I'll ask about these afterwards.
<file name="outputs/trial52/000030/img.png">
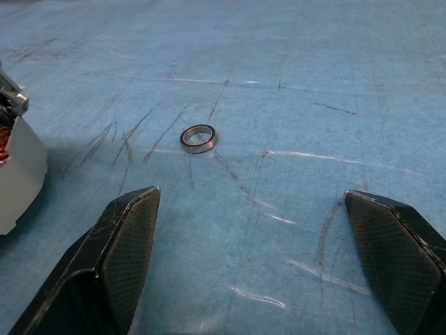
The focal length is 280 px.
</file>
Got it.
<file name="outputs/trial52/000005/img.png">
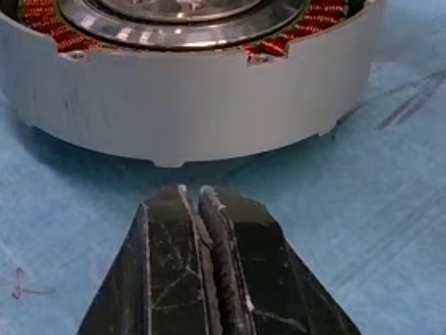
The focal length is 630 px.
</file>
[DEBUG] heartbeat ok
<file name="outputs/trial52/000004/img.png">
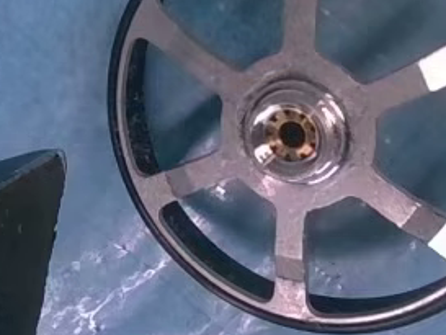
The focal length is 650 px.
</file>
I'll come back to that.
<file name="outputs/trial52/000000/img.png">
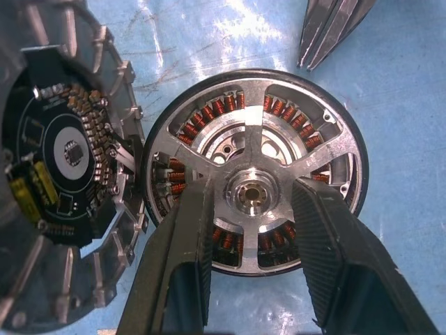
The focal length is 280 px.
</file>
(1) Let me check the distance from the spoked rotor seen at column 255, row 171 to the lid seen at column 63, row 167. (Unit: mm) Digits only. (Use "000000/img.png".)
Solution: 66
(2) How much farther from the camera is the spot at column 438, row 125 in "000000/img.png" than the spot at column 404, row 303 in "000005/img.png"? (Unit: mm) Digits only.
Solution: 32
